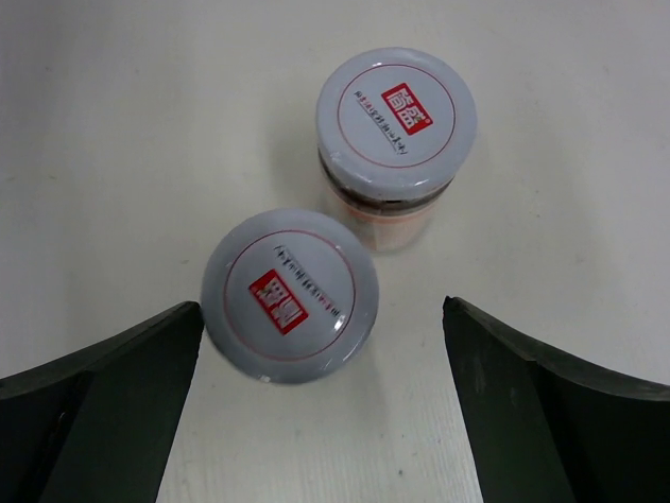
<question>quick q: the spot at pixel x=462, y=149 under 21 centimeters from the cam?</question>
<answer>Yes</answer>
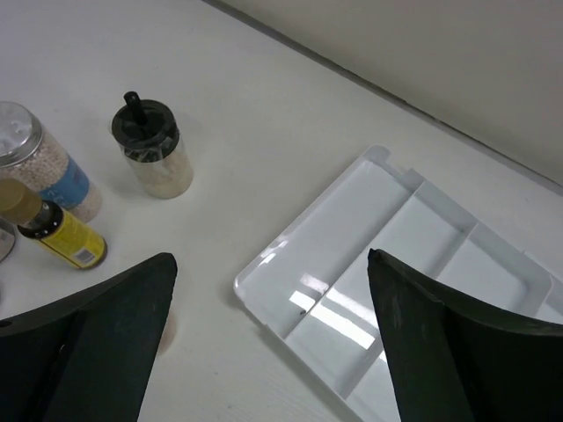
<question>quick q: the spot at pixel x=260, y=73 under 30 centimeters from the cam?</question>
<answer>No</answer>
